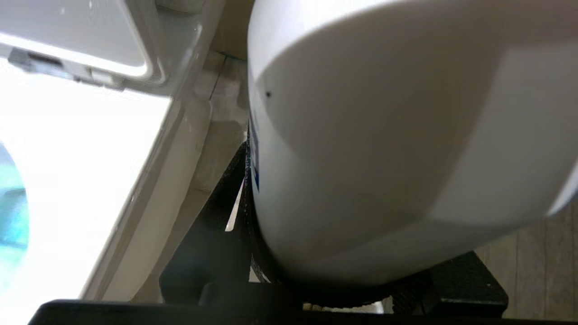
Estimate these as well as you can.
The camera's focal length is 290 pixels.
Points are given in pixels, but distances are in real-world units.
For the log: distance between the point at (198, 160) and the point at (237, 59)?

33.6 cm.

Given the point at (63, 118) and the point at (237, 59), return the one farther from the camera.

The point at (237, 59).

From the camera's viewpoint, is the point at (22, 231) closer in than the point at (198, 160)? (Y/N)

Y.

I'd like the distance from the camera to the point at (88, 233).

26.0 cm.

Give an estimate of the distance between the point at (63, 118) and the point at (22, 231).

10.7 cm.

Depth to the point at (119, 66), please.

25.0 cm.

